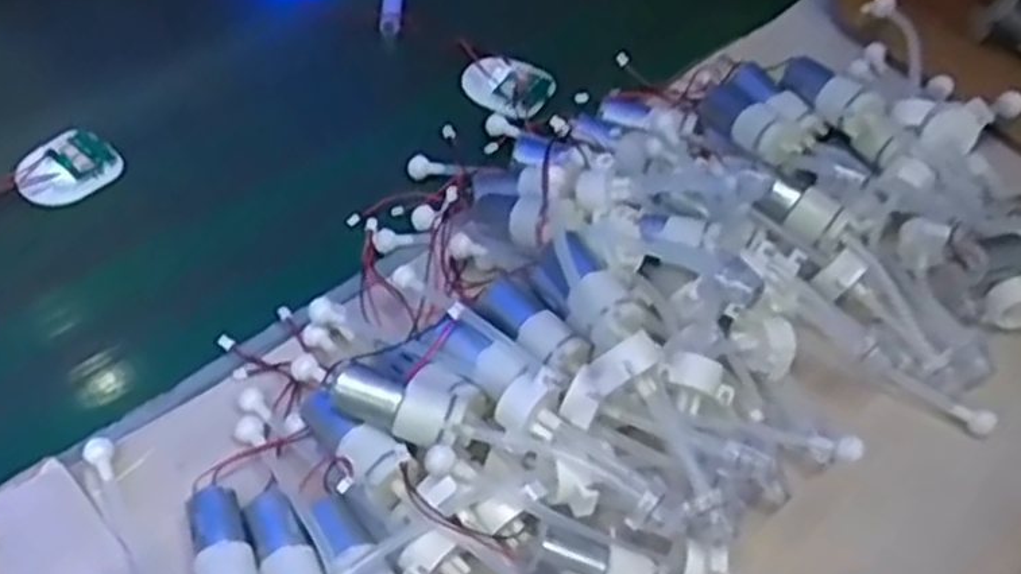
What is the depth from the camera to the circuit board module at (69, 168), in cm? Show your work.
Edges: (21, 197), (110, 144)
True size parallel to the image plane ~ 6.2 cm
Size in the image = sqrt((110 - 21)**2 + (197 - 144)**2) = 104 px
Focal length ~ 1000 px
Depth = focal length * true size / size in the image = 1000 * 6.2 / 104 = 59.6 cm
